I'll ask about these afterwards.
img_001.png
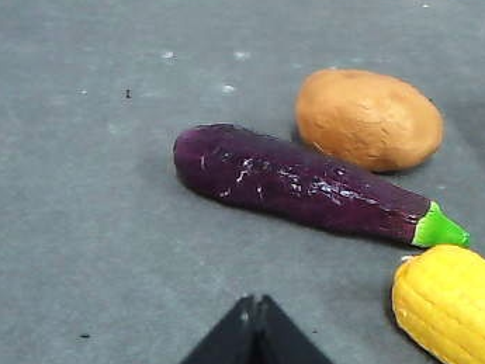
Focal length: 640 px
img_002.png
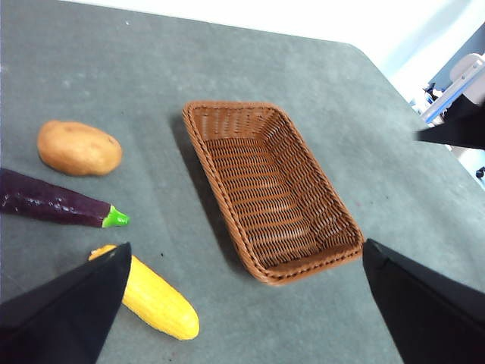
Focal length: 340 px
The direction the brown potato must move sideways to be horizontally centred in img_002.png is right.
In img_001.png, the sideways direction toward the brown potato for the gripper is right.
